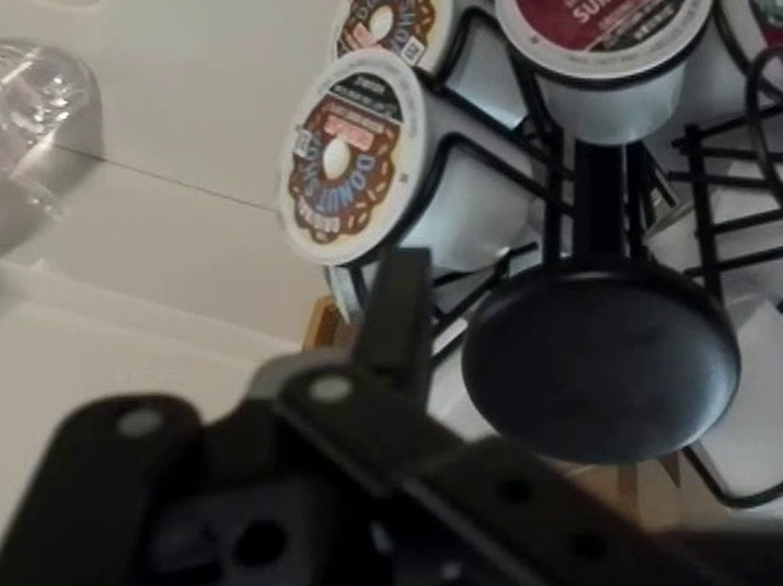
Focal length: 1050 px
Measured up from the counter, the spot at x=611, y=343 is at 341 mm.
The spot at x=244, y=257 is 42 mm above the counter.
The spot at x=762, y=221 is 300 mm above the counter.
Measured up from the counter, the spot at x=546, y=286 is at 338 mm.
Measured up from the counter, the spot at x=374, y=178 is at 334 mm.
